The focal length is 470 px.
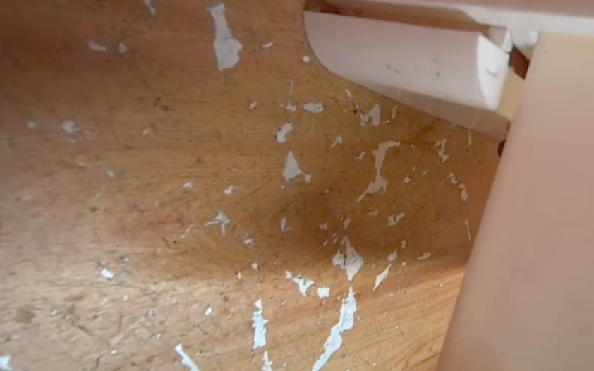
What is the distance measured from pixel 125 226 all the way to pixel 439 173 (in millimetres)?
163

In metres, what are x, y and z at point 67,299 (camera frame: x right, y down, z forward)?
(-0.060, 0.029, 0.157)

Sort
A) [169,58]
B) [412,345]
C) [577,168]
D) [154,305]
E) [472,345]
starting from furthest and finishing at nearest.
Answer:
[412,345] → [154,305] → [169,58] → [472,345] → [577,168]

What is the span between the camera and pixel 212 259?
0.182 metres

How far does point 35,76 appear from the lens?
136 mm

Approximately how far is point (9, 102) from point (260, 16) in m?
0.072

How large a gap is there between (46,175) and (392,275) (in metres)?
0.166

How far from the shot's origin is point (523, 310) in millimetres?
118

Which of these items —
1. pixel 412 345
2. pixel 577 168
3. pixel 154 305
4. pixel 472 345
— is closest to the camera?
pixel 577 168

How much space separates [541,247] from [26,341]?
13.9 cm

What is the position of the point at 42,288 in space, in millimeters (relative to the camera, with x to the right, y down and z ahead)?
(-64, 25, 152)

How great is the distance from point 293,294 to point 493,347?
10.2 centimetres

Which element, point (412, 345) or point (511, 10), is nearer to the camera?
point (511, 10)

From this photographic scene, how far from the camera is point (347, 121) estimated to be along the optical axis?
20.4 centimetres

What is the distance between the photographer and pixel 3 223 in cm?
14.2

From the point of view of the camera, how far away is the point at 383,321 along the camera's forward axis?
26.1 centimetres

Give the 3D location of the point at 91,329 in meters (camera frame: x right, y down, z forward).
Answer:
(-0.056, 0.038, 0.163)

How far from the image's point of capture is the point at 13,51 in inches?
5.19

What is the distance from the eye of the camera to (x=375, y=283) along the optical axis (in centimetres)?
24.7

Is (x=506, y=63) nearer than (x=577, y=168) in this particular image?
No

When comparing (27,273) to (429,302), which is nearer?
(27,273)

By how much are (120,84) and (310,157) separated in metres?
0.074

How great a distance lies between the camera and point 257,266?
0.196 metres
